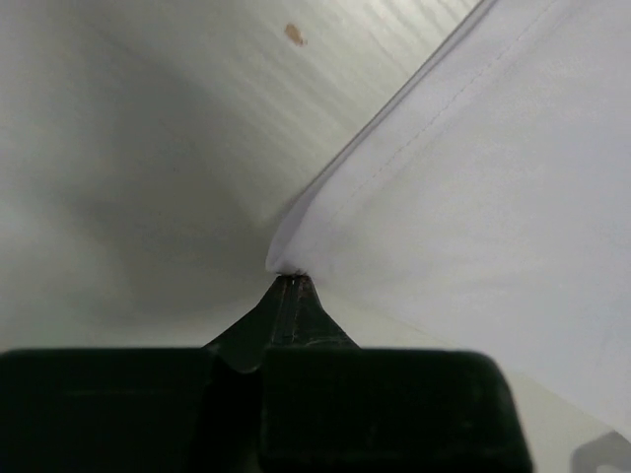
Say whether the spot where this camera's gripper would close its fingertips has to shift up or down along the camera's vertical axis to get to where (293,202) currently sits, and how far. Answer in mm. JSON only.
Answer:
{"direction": "up", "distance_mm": 30}

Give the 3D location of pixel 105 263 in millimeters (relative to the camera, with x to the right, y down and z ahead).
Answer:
(-75, 9, 142)

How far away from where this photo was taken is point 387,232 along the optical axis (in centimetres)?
14.6

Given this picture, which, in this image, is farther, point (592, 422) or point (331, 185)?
point (592, 422)

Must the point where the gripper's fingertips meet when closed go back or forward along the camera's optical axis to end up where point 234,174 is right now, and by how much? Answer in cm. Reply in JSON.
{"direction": "back", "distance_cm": 2.3}

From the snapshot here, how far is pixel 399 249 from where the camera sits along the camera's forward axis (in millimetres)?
152

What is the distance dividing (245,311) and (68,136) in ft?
0.305

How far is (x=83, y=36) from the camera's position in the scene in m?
0.097

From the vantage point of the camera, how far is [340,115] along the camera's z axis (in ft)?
0.388

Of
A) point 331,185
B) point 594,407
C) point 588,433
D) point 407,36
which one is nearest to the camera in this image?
point 407,36

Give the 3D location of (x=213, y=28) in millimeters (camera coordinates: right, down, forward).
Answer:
(-25, -55, 100)

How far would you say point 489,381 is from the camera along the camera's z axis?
0.108 ft

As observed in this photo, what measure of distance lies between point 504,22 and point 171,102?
9.6 centimetres

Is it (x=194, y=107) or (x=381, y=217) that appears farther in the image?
(x=381, y=217)

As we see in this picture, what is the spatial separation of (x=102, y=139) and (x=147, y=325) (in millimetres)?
84

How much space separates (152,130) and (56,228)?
5.1 centimetres

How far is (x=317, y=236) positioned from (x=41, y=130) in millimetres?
92

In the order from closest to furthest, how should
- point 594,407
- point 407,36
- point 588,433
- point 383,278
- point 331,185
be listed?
point 407,36, point 331,185, point 383,278, point 594,407, point 588,433

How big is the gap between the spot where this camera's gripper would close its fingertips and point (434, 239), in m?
0.057

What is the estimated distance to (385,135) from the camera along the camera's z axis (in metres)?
0.123

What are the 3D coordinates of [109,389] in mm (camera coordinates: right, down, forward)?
(-17, 13, 33)

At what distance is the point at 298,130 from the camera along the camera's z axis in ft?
0.392

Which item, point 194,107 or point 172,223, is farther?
point 172,223

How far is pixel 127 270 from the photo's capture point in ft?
0.478

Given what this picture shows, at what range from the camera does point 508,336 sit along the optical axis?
0.196m

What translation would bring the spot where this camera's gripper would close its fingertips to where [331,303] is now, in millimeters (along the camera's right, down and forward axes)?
(15, 10, 16)
